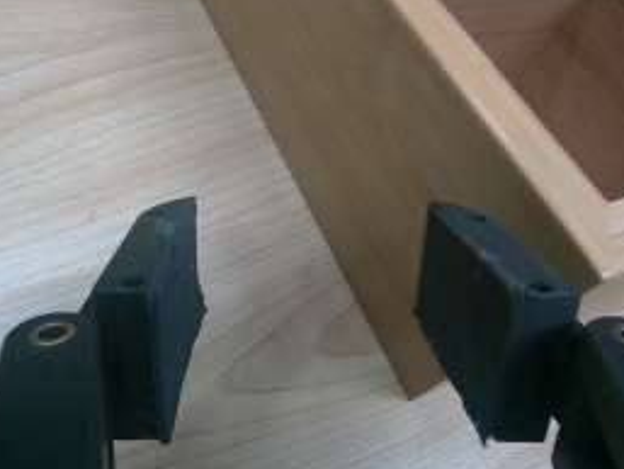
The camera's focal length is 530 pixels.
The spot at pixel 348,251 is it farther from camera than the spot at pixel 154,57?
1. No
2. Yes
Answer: 1
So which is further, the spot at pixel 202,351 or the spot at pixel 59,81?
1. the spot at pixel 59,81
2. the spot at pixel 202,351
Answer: 1
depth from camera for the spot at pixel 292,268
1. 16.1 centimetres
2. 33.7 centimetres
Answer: 1
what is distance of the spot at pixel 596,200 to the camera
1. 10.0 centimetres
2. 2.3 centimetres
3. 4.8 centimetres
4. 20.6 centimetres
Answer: 1
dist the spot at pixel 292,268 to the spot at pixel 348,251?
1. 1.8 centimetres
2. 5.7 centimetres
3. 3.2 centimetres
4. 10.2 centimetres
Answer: 1
